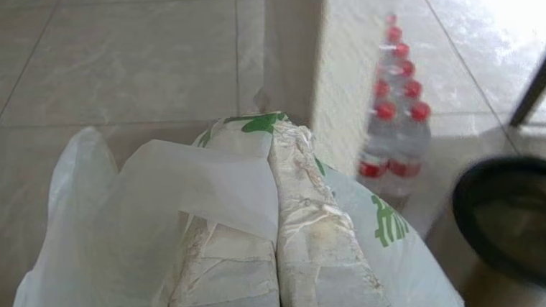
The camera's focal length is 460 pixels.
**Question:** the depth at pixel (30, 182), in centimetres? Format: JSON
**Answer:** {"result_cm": 96}

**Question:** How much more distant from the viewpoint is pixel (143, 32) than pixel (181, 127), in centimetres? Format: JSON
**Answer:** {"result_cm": 29}

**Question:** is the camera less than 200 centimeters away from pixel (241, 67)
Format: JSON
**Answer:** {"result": true}

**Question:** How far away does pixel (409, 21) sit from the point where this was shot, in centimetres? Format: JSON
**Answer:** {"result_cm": 145}

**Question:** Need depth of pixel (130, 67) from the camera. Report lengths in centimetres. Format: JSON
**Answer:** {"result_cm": 126}

